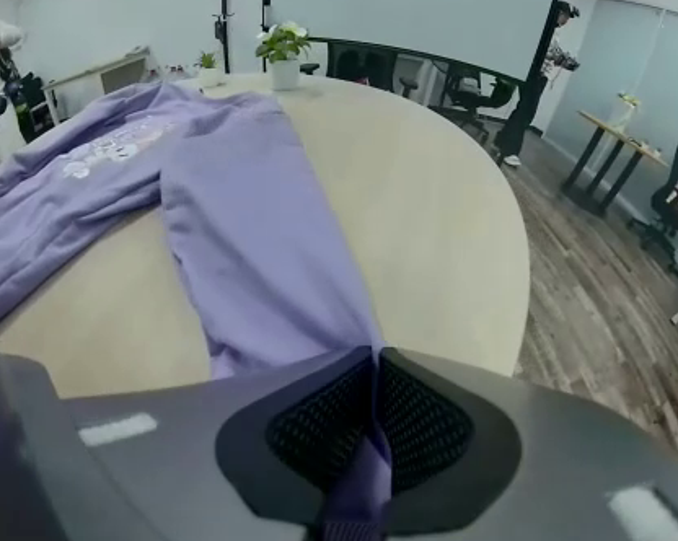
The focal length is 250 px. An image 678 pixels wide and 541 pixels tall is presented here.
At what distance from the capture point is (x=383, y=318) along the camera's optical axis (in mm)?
142

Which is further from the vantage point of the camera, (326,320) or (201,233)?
(201,233)

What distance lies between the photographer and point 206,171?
194mm

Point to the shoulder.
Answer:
[365,484]

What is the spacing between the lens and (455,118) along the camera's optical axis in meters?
2.336

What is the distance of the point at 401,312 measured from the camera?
0.476 feet

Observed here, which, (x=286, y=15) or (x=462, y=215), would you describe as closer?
(x=462, y=215)

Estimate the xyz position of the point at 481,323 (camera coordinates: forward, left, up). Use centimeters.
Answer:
(13.8, -8.7, -3.6)

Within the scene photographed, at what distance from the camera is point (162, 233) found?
0.172 meters

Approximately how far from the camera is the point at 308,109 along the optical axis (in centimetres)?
37.3

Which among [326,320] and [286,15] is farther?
[286,15]

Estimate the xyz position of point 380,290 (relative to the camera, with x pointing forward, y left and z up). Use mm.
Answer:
(155, -26, -13)

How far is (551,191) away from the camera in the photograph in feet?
5.415

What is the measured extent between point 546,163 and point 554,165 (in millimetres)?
150

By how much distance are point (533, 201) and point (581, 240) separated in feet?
1.592

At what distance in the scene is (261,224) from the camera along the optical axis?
6.57 inches

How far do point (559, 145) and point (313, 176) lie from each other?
163.10 inches

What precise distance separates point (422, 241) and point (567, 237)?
1883mm
